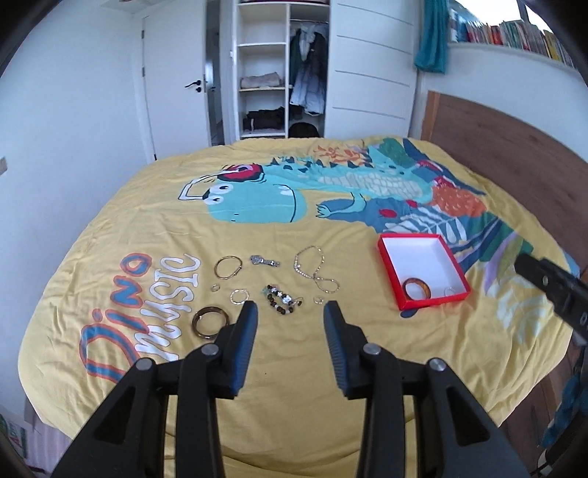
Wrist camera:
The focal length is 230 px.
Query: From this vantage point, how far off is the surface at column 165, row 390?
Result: Around 0.063 meters.
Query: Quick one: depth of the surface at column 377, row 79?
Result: The camera is 1.241 meters from the surface at column 377, row 79.
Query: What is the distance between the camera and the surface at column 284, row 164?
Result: 0.932 meters, roughly.
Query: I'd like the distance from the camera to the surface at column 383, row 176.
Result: The surface at column 383, row 176 sits about 0.890 meters away.
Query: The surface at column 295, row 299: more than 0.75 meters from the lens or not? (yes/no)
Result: No.
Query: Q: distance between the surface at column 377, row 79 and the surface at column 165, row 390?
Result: 1.882 meters or so.
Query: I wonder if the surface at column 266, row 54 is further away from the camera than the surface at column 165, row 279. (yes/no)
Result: Yes.
